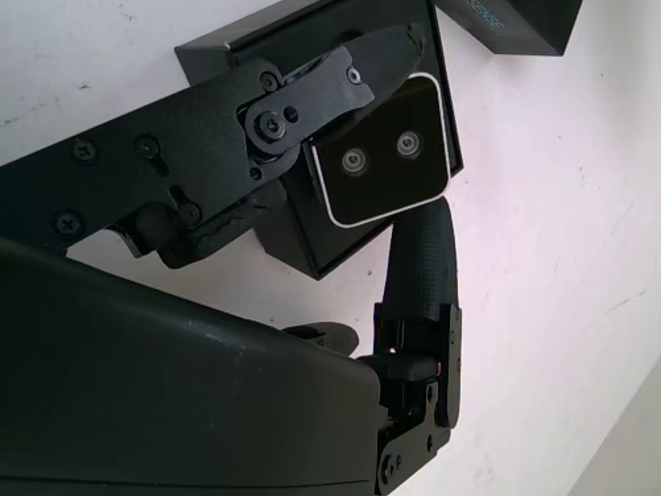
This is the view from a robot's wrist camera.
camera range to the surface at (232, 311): 212 mm
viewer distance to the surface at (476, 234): 305 mm
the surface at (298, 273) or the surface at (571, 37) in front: the surface at (298, 273)
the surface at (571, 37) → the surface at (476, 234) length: 136 mm
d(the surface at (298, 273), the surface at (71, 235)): 159 mm
